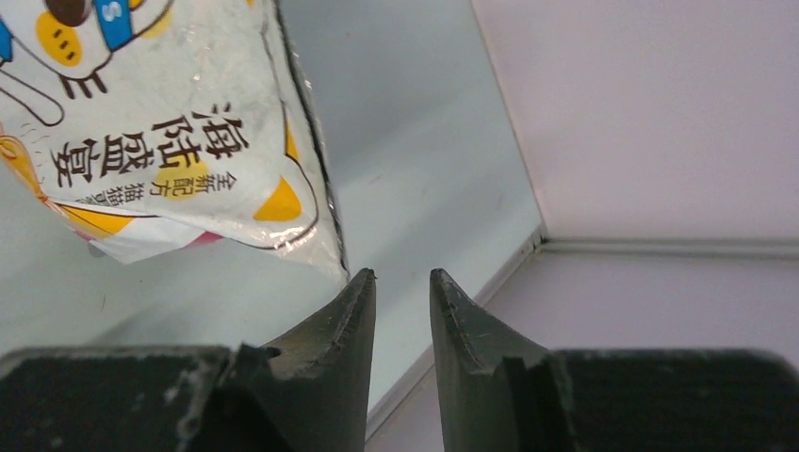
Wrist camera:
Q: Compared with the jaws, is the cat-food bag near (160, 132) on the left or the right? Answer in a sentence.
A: For alignment with the cat-food bag near (160, 132), the direction of travel is left.
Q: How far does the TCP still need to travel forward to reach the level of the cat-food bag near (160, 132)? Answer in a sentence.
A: Measured along the approach axis, the fingertips are short of the cat-food bag near (160, 132) by 74 millimetres.
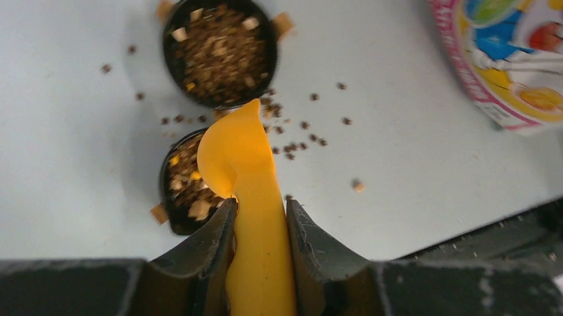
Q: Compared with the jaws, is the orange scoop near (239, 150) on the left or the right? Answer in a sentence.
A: For alignment with the orange scoop near (239, 150), the direction of travel is left.
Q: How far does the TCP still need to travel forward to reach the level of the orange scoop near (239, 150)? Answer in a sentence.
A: Measured along the approach axis, the fingertips are short of the orange scoop near (239, 150) by 30 millimetres.
